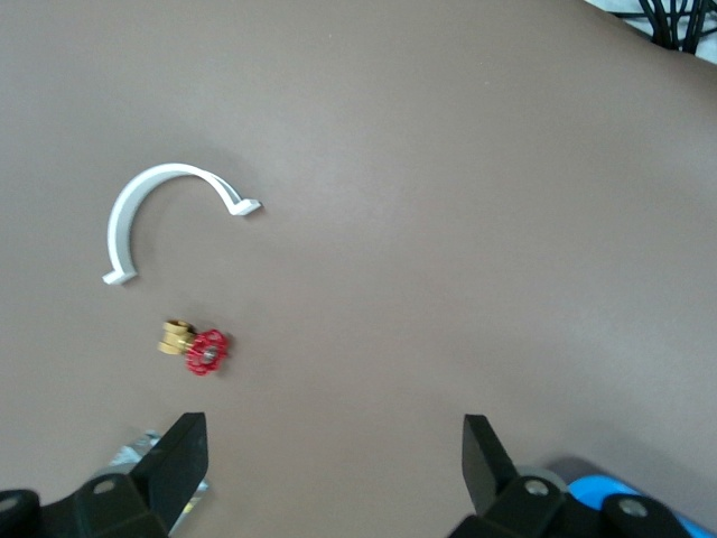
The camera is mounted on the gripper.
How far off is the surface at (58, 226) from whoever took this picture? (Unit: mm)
529mm.
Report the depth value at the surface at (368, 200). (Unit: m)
0.467m.
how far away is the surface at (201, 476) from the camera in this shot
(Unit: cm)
14.4cm.
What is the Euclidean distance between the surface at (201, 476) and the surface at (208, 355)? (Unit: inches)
13.4in.
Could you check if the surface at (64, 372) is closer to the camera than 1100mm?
Yes.
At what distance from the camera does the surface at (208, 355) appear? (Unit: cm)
46.6cm.
